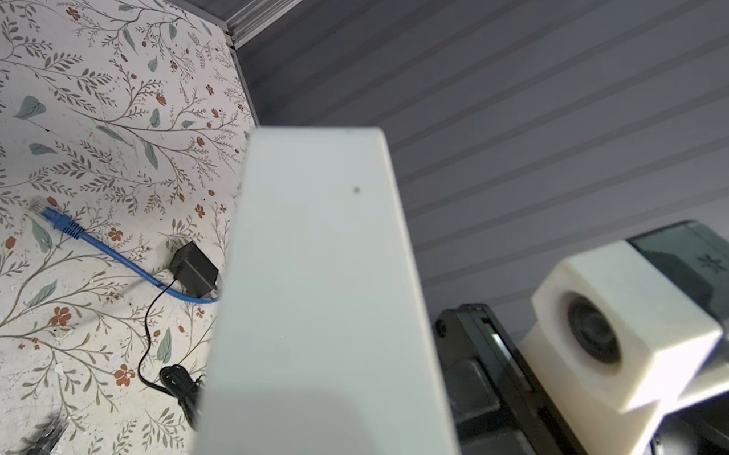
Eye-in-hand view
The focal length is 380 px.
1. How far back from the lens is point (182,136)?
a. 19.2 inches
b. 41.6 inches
a.
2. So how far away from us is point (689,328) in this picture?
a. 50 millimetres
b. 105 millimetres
b.
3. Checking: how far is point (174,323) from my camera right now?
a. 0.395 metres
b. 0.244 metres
a.
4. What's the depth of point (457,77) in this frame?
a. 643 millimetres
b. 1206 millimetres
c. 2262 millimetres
a.
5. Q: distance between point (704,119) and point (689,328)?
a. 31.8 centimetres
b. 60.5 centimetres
b.
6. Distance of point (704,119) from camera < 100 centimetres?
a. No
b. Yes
b.
